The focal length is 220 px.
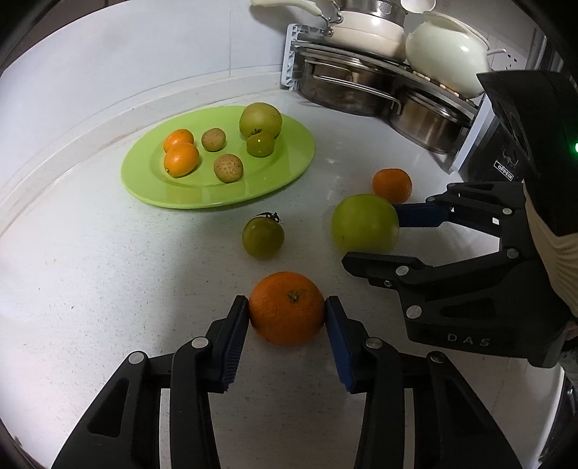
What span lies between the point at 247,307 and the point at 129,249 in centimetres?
12.1

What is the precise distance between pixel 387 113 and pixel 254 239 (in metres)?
0.434

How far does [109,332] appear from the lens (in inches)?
4.28

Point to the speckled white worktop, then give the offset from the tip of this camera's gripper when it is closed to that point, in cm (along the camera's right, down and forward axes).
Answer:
[108,288], offset (-13.7, -0.1, -0.3)

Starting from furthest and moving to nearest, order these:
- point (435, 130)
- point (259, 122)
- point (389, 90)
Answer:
point (389, 90), point (435, 130), point (259, 122)

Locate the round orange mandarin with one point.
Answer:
(286, 309)

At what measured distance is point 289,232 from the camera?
6.87 inches

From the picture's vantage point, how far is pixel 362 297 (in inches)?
5.78

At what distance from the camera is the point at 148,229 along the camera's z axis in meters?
0.163

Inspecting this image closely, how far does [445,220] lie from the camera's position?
4.99 inches

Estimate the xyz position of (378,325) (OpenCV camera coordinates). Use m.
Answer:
(0.063, 0.055, 0.135)

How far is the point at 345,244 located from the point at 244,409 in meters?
0.120

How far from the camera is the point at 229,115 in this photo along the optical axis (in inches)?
10.78

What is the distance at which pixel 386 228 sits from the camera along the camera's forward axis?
132 mm

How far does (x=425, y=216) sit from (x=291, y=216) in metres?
0.107

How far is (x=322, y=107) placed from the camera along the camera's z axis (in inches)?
14.54

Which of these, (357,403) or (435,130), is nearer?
(357,403)

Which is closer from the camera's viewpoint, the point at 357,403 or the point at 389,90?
the point at 357,403

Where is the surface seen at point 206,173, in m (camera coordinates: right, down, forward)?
(-0.079, -0.070, 0.202)
